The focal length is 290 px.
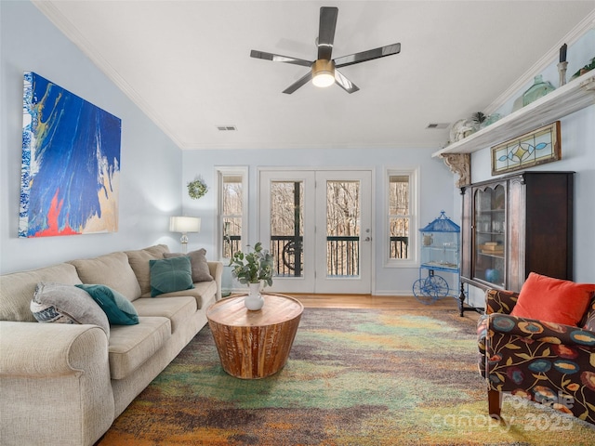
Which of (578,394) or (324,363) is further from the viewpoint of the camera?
(324,363)

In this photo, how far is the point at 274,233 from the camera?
4.65 meters

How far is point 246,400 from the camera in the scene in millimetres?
1894

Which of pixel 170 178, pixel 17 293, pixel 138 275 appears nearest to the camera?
pixel 17 293

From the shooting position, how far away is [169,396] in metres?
1.94

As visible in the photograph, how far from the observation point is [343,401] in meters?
1.89

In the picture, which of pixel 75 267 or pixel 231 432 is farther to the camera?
pixel 75 267

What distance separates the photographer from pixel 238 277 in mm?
2365

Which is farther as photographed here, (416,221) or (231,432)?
(416,221)

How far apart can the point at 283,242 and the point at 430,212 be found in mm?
2329

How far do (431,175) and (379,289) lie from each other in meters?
1.93

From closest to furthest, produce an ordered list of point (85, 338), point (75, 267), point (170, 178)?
point (85, 338)
point (75, 267)
point (170, 178)

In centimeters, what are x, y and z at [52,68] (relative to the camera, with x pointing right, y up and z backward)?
(-188, 119, -223)

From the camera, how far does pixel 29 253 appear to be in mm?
2082

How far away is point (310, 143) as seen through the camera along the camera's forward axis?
14.8 feet

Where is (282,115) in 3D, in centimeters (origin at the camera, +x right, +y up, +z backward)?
(-20, 142, -385)

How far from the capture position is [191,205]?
15.2ft

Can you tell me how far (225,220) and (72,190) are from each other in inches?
97.2

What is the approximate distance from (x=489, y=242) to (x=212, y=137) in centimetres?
392

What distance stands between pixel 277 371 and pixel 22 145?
94.8 inches

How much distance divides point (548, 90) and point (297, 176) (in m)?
3.05

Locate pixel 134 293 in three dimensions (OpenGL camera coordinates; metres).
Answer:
(-1.52, -0.65, -2.71)

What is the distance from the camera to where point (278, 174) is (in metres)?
4.62
